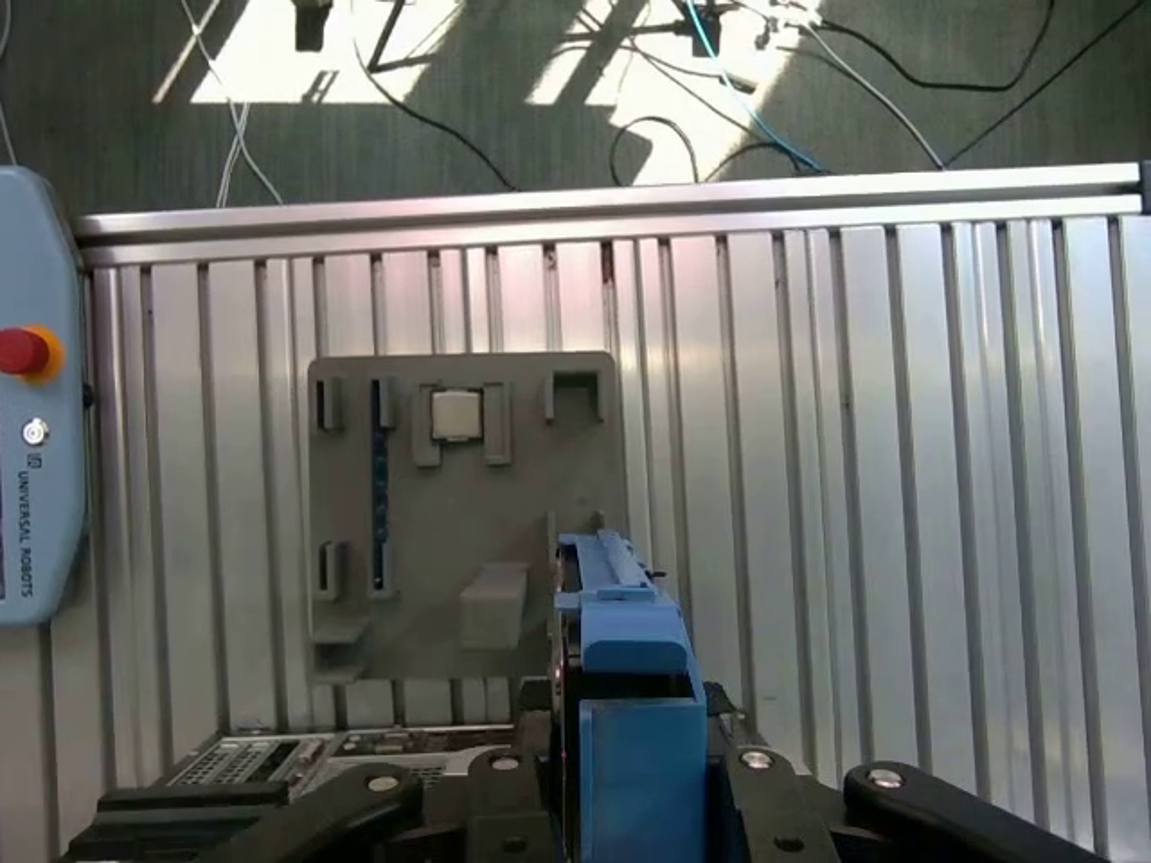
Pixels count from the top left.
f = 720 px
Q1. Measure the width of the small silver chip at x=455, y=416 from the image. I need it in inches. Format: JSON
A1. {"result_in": 1.2}

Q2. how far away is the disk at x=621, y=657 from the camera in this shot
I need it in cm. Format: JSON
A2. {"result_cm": 12.2}

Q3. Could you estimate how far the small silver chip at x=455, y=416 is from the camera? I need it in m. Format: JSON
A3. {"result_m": 0.472}

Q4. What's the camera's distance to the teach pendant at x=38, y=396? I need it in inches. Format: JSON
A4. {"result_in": 17.8}

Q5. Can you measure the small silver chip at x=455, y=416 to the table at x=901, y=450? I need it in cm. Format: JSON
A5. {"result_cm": 30.7}

